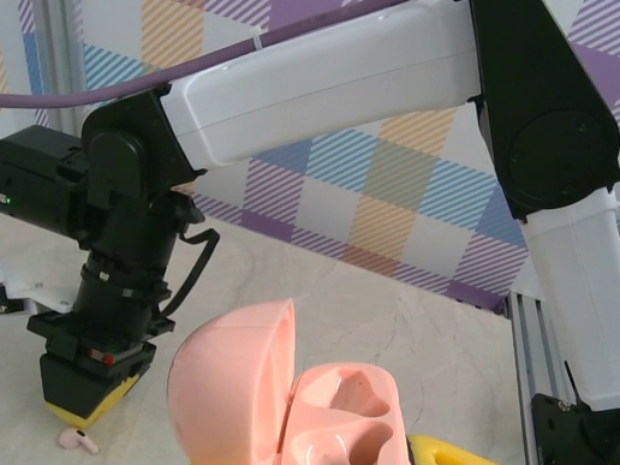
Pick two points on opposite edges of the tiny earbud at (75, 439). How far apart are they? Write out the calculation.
True size ≈ 2.8 cm
Edge pixels: (58, 436), (93, 442)
Size in pixels = √((93 - 58)² + (442 - 436)²) = 36 px
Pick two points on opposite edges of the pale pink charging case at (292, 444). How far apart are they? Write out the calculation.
True size ≈ 3.4 cm
Edge pixels: (191, 462), (403, 425)
Size in pixels = √((403 - 191)² + (462 - 425)²) = 215 px
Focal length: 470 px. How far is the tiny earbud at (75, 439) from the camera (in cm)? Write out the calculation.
Depth = focal length · true size / size in pixels = 470 · 2.8 / 36 = 36.6 cm
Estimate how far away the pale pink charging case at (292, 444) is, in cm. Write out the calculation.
Depth = focal length · true size / size in pixels = 470 · 3.4 / 215 = 7.4 cm
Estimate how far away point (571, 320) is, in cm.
32.9
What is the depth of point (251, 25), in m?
0.610
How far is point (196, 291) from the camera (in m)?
0.559
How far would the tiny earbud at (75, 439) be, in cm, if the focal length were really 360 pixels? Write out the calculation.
Depth = focal length · true size / size in pixels = 360 · 2.8 / 36 = 28.0 cm
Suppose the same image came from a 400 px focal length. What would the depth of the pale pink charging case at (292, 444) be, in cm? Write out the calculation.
Depth = focal length · true size / size in pixels = 400 · 3.4 / 215 = 6.3 cm
